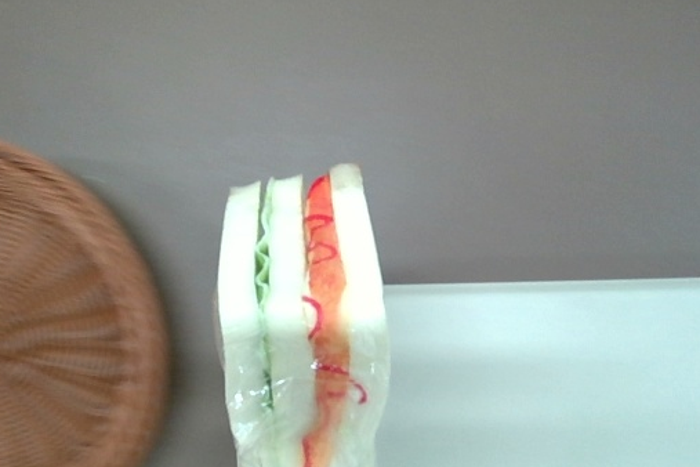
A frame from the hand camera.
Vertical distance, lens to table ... 16.0 inches.
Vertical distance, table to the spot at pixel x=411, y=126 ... 0.0 inches.
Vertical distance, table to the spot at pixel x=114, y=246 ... 2.3 inches.
